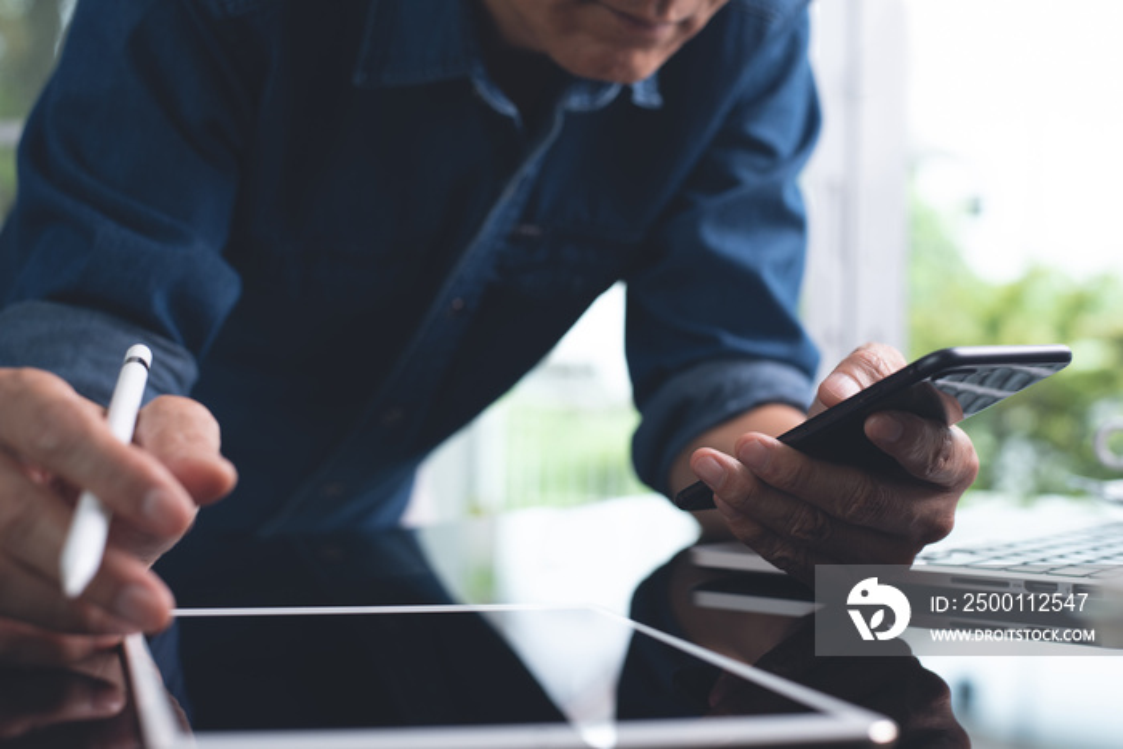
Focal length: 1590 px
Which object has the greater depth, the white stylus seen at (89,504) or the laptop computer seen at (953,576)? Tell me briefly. Farther: the laptop computer
